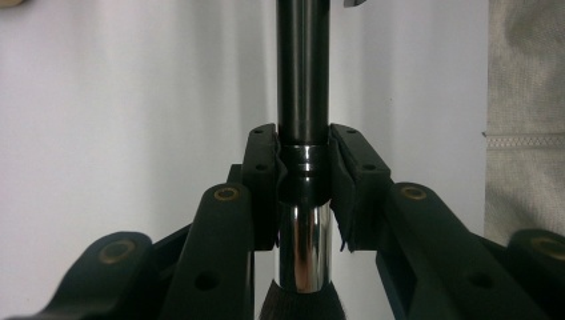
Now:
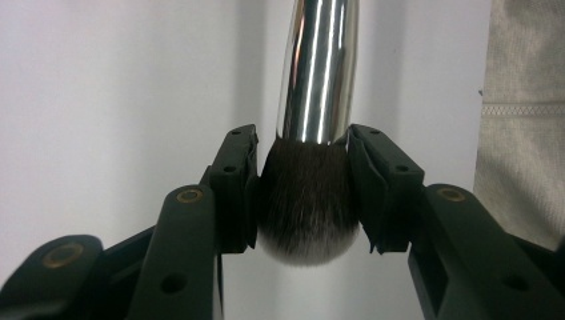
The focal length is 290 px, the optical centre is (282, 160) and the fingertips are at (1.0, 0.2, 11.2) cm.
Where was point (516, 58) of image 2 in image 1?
[521, 88]
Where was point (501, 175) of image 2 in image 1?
[515, 209]
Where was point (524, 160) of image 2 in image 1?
[538, 194]
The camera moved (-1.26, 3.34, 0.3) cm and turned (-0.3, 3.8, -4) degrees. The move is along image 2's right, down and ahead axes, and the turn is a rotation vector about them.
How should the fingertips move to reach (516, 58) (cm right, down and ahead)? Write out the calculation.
Match in image 1: (521, 88)
Lens distortion: small
With the camera's turn undone = (521, 88) rotated by (0.3, -3.8, 4) degrees = (495, 105)
Shift in y = 105 - 58 = 47 px
Pixels from centre = 105 - 160 = -55 px
Depth = (focal length * move down - pixels from centre * move ahead) / shift = (290 * 3.34 - (-55) * 0.3) / 47 = (968.6 - (-16.5)) / 47 = 985.1 / 47 = 21.0 cm
Right of the camera: about 17.1 cm
Down from the camera: about -7.5 cm
From the fingertips = (right, down, depth) - fingertips = (17.1, -7.5, 21.0) - (1.0, 0.2, 11.2) = (16.1, -7.7, 9.8) cm
If I closed now, would that point be between the fingertips? no
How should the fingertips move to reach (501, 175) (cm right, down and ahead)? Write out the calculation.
Match in image 1: (515, 209)
Lens distortion: small
With the camera's turn undone = (515, 209) rotated by (0.3, -3.8, 4) degrees = (481, 220)
Shift in y = 220 - 175 = 45 px
Pixels from centre = 220 - 160 = 60 px
Depth = (focal length * move down - pixels from centre * move ahead) / shift = (290 * 3.34 - 60 * 0.3) / 45 = (968.6 - 18) / 45 = 950.6 / 45 = 21.1 cm
Right of the camera: about 16.1 cm
Down from the camera: about 1.1 cm
From the fingertips = (right, down, depth) - fingertips = (16.1, 1.1, 21.1) - (1.0, 0.2, 11.2) = (15.1, 0.9, 9.9) cm
If I closed now, would that point be between the fingertips? no
